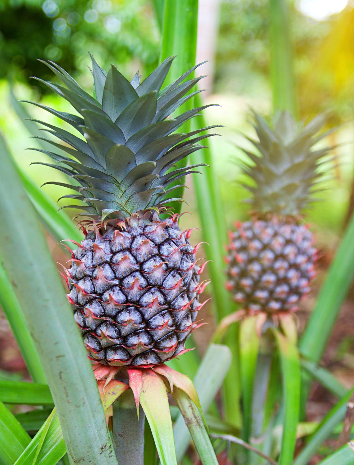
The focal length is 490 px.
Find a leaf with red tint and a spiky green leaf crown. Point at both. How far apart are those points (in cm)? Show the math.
Leaf with red tint: at (180, 383), depth ≈ 42.8 cm
Spiky green leaf crown: at (123, 140), depth ≈ 42.5 cm
Gap in the image plane ≈ 21.6 cm
Depth gap = 42.8 - 42.5 = 0.3 cm
Distance = √(gap in the image plane² + depth gap²) = √(21.6² + 0.3²) = 21.6 cm
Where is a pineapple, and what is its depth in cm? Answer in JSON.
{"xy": [125, 214], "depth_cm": 43.2}
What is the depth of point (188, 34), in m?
0.552
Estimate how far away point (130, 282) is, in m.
0.409
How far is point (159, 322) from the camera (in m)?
0.416
